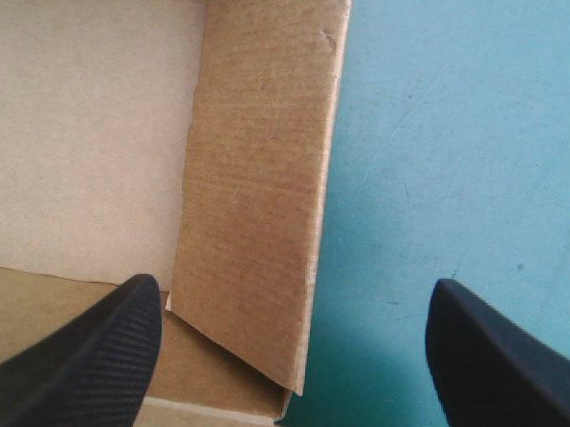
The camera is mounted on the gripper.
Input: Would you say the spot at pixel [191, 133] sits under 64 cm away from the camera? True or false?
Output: True
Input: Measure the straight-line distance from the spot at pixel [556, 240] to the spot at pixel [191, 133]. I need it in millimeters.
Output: Roughly 214 mm
